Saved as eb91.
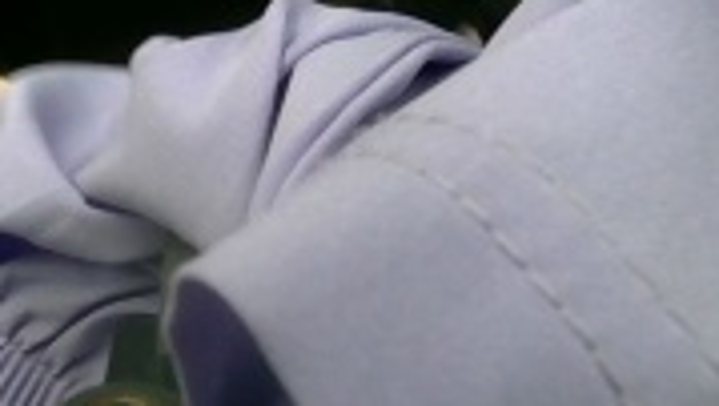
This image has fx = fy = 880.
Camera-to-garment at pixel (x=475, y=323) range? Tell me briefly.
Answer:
6.7 centimeters, roughly.
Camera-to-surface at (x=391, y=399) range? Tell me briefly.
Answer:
6.5 centimeters from the camera.
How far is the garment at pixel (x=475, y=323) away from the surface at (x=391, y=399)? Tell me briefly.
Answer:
About 0.9 centimeters, straight-line.
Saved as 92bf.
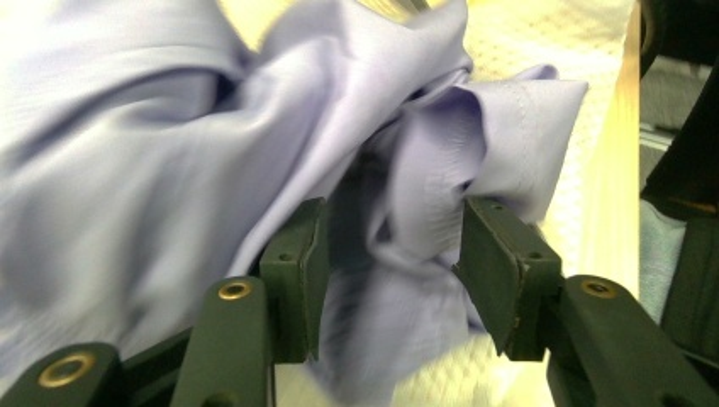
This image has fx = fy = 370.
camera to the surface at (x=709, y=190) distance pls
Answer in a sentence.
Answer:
The surface at (x=709, y=190) sits about 37.1 centimeters away.
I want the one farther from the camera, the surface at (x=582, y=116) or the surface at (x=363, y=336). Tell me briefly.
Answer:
The surface at (x=582, y=116).
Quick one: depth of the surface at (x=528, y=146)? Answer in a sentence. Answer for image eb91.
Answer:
That's 7.5 centimeters.
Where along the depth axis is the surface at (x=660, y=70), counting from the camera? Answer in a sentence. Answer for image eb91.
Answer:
It's 8.1 centimeters away.
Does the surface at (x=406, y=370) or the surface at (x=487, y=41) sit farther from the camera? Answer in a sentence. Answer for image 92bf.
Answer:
The surface at (x=487, y=41) is deeper.
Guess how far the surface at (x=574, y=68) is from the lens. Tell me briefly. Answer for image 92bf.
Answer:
Around 25.7 centimeters.
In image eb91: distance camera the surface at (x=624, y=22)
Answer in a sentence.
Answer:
It's about 8.3 centimeters away.
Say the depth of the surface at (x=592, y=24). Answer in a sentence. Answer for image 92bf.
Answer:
I'd say 27.4 centimeters.
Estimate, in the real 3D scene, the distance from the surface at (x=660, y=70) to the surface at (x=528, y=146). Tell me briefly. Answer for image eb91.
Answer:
Somewhere around 1.5 centimeters.
